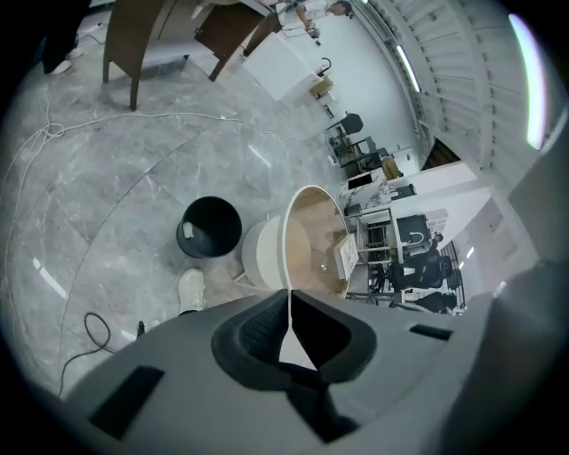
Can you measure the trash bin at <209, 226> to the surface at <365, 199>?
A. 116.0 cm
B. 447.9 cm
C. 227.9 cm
C
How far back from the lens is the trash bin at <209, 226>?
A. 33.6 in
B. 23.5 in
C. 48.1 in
B
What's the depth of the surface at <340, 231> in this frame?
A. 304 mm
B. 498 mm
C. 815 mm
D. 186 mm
C
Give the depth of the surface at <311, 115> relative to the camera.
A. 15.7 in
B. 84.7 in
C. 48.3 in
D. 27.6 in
B
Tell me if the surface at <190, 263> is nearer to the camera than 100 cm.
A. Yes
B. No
A
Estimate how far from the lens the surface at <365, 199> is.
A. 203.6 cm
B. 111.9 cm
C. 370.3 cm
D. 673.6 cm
A
